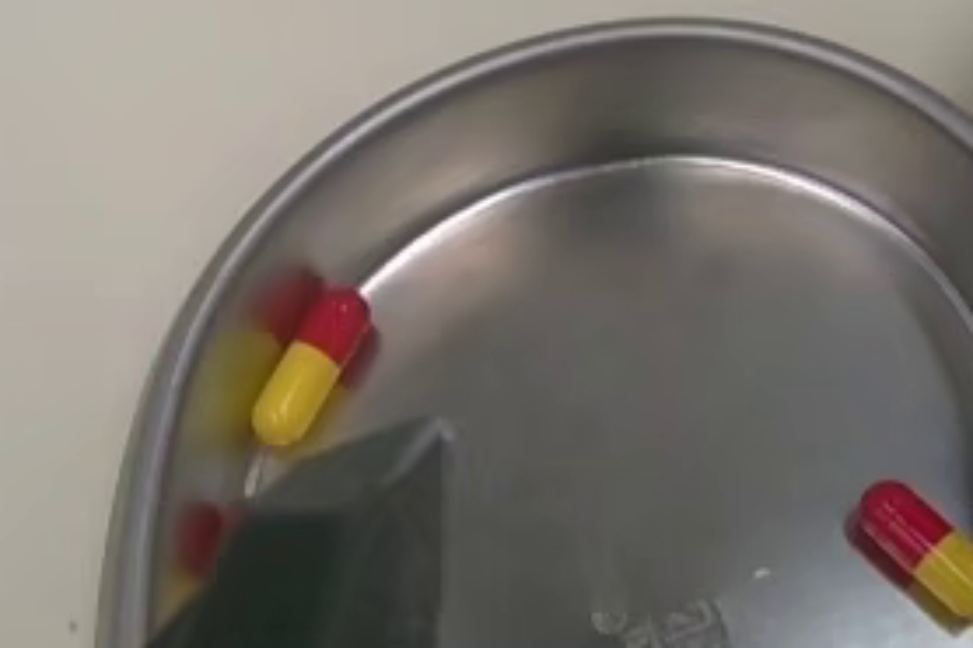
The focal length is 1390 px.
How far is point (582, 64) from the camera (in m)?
0.169
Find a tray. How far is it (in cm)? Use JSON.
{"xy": [708, 278], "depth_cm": 17.3}
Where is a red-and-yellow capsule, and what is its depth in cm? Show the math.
Position in the image: (334, 331)
Opposite edges: (264, 443), (354, 293)
Span in pixels = √((354 - 264)² + (443 - 293)²) = 175 px
Physical span ≈ 2.0 cm
Distance = focal length · physical span / span in pixels = 1390 · 2.0 / 175 = 15.9 cm
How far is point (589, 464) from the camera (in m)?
0.162
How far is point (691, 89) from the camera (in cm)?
17.4
